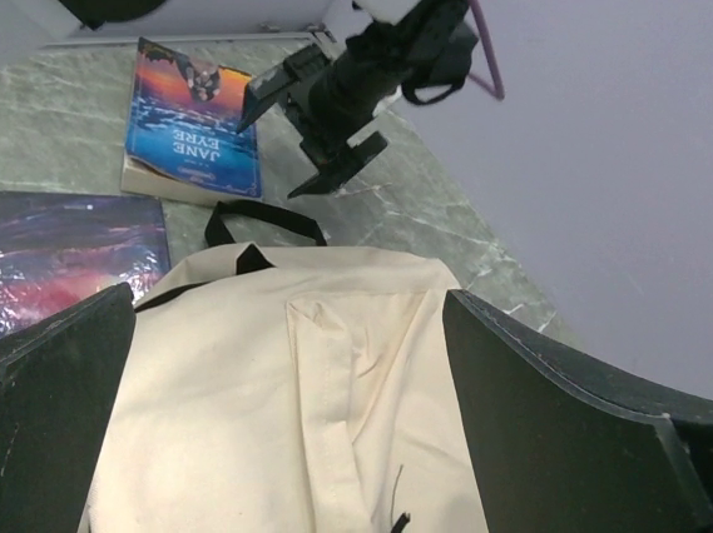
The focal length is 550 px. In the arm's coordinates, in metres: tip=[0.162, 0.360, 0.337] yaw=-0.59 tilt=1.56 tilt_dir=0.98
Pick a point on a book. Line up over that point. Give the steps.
Book: pixel (192, 160)
Where the gripper would land: (148, 492)
Offset right in the image ≈ -0.007 m, ignoring height (the point only appears right of the landing spot because of the viewpoint)
Offset up in the image ≈ 0.342 m
Image right, in the arm's axes = (cos(yaw), sin(yaw)) = (cos(-0.59), sin(-0.59)) = (0.831, -0.556)
Image up, in the arm's axes = (-sin(yaw), cos(yaw)) = (0.556, 0.831)
Move = offset right · image right + offset up · image up = -0.007 · (0.831, -0.556) + 0.342 · (0.556, 0.831) = (0.184, 0.288) m
New position = tip + move = (0.162, 0.360) + (0.184, 0.288) = (0.346, 0.648) m
Length of the move = √(0.184² + 0.288²) = 0.342 m
Already lined up (within 0.02 m)? 0.342 ≥ 0.02, so no
